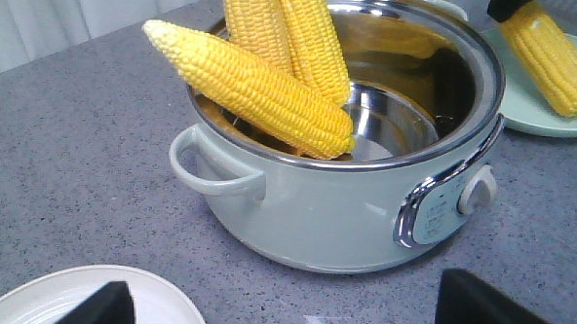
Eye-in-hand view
> Sideways adjustment for the corn at [233, 77]?
Left by 3.1 centimeters
> How far forward until the jaws are level with the corn at [233, 77]?
23.6 centimeters
